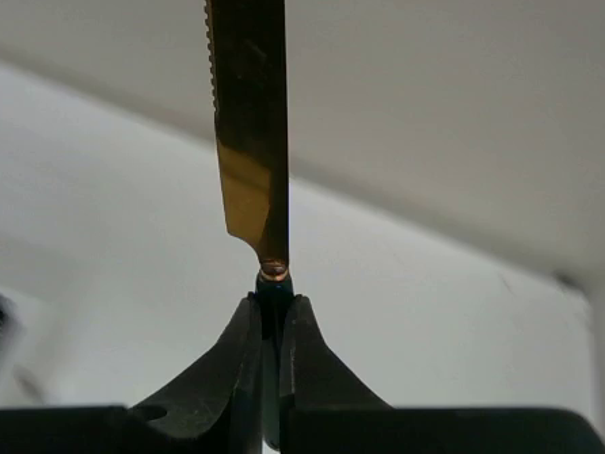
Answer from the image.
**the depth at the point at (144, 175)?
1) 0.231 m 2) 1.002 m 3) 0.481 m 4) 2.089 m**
3) 0.481 m

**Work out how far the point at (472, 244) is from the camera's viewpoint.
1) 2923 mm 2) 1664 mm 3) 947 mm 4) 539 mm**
4) 539 mm

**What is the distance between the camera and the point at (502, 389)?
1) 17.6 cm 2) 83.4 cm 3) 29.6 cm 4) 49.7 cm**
4) 49.7 cm

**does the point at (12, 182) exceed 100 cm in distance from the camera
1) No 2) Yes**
1) No

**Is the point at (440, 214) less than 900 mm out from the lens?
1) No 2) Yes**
2) Yes

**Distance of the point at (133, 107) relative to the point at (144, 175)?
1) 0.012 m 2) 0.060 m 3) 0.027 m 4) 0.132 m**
2) 0.060 m

